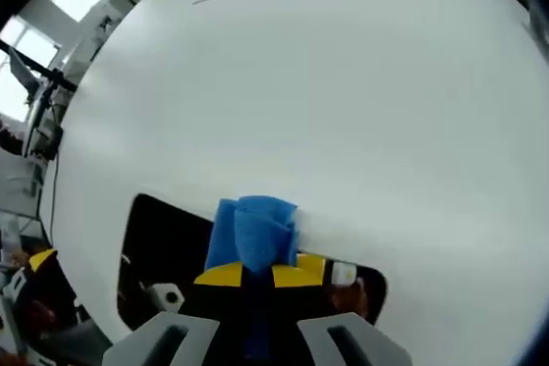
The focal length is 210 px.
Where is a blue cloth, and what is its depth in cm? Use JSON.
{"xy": [253, 233], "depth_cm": 10.5}
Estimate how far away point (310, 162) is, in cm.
14.1
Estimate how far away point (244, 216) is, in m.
0.109
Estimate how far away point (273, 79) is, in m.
0.172
